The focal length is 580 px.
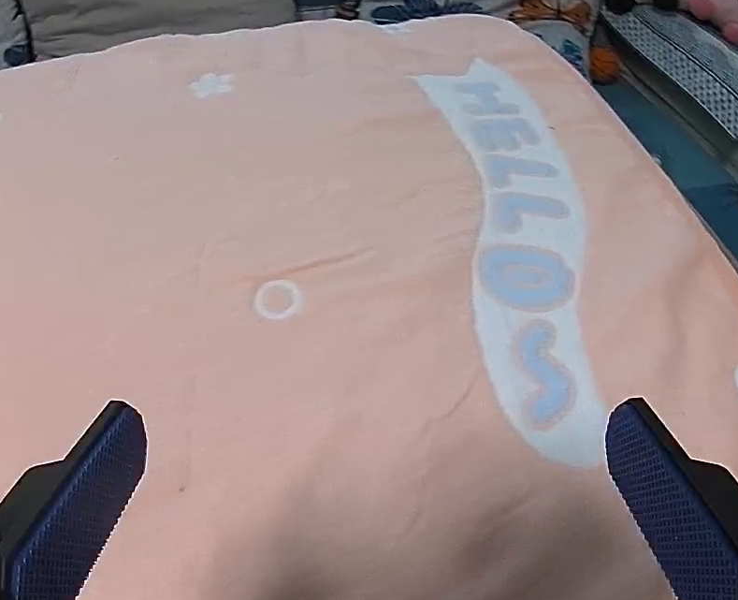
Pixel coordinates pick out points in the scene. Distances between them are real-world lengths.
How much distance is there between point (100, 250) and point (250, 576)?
0.218 meters

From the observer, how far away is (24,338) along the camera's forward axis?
10.94 inches

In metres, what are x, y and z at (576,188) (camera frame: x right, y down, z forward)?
(0.148, -0.077, 0.387)

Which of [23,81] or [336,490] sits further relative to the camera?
[23,81]

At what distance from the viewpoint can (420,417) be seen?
260mm

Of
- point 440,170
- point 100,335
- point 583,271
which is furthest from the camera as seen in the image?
point 440,170

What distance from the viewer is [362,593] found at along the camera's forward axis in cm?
20.3

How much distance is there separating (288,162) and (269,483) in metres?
0.235

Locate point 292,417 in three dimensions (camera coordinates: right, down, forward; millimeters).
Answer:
(-35, 53, 257)

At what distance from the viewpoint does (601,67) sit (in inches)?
45.83

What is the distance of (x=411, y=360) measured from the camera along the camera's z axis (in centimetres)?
28.2

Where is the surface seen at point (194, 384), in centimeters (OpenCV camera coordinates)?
(-8.3, 4.1, 26.6)

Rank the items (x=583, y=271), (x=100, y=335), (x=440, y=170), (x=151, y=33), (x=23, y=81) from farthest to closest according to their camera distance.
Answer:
(x=151, y=33) → (x=23, y=81) → (x=440, y=170) → (x=583, y=271) → (x=100, y=335)

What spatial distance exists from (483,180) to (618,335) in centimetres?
15.2

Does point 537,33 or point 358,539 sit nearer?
point 358,539

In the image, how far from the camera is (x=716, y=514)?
0.072 m

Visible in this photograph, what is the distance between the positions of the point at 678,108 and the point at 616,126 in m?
0.797

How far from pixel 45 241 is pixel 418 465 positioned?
268mm

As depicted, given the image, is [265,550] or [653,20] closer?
[265,550]

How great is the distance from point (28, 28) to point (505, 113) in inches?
43.63

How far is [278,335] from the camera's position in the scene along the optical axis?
0.946 feet

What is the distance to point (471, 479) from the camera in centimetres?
23.8

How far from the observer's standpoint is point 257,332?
0.289 metres
